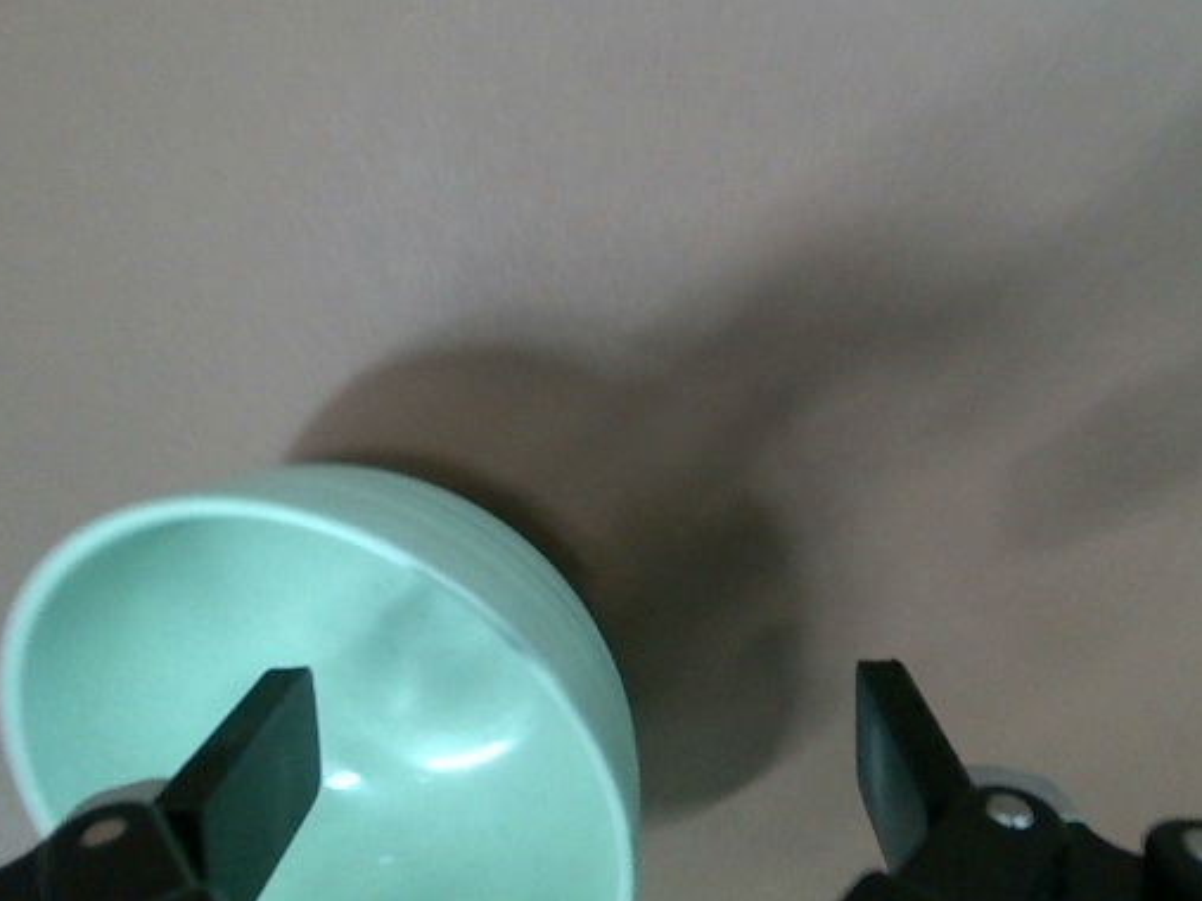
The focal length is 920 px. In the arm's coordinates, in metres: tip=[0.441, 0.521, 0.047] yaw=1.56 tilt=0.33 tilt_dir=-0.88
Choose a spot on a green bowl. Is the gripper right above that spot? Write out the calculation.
Green bowl: at (472, 714)
Spot straight below the gripper: (590, 674)
Error right in the image ≈ -0.043 m
Error up in the image ≈ -0.050 m
Image right, in the arm's axes = (cos(yaw), sin(yaw)) = (cos(1.56), sin(1.56)) = (0.011, 1.000)
Image up, in the arm's axes = (-sin(yaw), cos(yaw)) = (-1.000, 0.011)
Move = error right · image right + error up · image up = -0.043 · (0.011, 1.000) + (-0.050) · (-1.000, 0.011) = (0.050, -0.044) m
New position = tip + move = (0.441, 0.521) + (0.050, -0.044) = (0.491, 0.477) m
Length of the move = √(0.050² + (-0.044)²) = 0.067 m
Lined up (within 0.02 m)? 0.067 ≥ 0.02, so no
